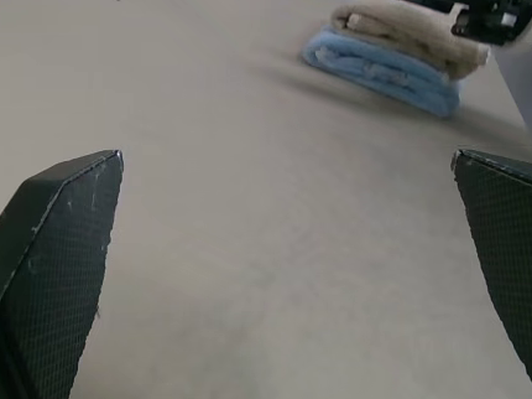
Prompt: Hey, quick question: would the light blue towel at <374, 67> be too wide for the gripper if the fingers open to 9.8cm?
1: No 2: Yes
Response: 1

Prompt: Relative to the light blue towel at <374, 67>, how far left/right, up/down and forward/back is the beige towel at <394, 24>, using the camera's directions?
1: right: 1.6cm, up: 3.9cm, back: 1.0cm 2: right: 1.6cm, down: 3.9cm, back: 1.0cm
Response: 1

